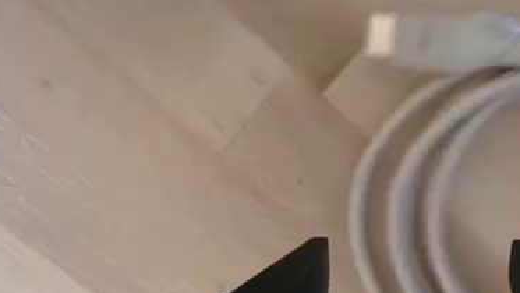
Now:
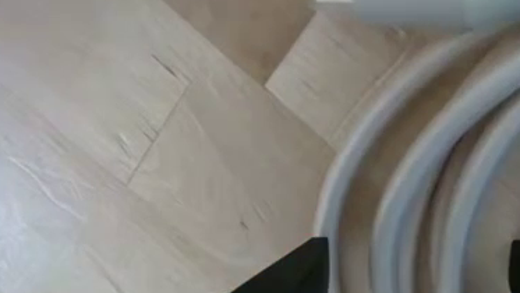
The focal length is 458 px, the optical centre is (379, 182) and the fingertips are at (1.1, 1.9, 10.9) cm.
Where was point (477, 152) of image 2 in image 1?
[451, 142]
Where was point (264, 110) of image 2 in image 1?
[320, 110]
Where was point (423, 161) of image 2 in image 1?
[422, 146]
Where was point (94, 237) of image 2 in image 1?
[193, 190]
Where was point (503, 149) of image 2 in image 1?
[466, 141]
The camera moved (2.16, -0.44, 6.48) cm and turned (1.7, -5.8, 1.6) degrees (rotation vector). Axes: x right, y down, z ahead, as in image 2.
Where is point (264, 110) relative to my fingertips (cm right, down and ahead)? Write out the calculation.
Match in image 1: (320, 110)
Lens distortion: small
With the camera's turn undone = (320, 110) rotated by (-1.7, 5.8, -1.6) degrees = (365, 125)
Disparity in x = 365 − 264 = 101 px
Pixels from centre = 365 − 379 = -14 px
Depth = (focal length × move right − pixels from centre × move ahead) ÷ disparity = (458 × 2.16 − (-14) × 6.48) ÷ 101 = (989.28 − (-90.72)) ÷ 101 = 1080 ÷ 101 = 10.7 cm
Right of the camera = (x − centre x) × depth ÷ focal length = (264 − 379) × 10.7 ÷ 458 = -2.7 cm
Down from the camera = (y − centre y) × depth ÷ focal length = (110 − 182) × 10.7 ÷ 458 = -1.7 cm
From the fingertips = (right, down, depth) − fingertips = (-2.7, -1.7, 10.7) − (1.1, 1.9, 10.9) = (-3.8, -3.6, -0.2) cm
Between the fingers? no
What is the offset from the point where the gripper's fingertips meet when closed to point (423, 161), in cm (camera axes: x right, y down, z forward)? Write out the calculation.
Match in image 1: (422, 146)
Lens distortion: small
With the camera's turn undone = (422, 146) rotated by (-1.7, 5.8, -1.6) degrees = (468, 157)
Disparity in x = 468 − 423 = 45 px
Pixels from centre = 468 − 379 = 89 px
Depth = (focal length × move right − pixels from centre × move ahead) ÷ disparity = (458 × 2.16 − 89 × 6.48) ÷ 45 = (989.28 − 576.72) ÷ 45 = 412.56 ÷ 45 = 9.2 cm
Right of the camera = (x − centre x) × depth ÷ focal length = (423 − 379) × 9.2 ÷ 458 = 0.9 cm
Down from the camera = (y − centre y) × depth ÷ focal length = (161 − 182) × 9.2 ÷ 458 = -0.4 cm
From the fingertips = (right, down, depth) − fingertips = (0.9, -0.4, 9.2) − (1.1, 1.9, 10.9) = (-0.2, -2.3, -1.7) cm
Between the fingers? no
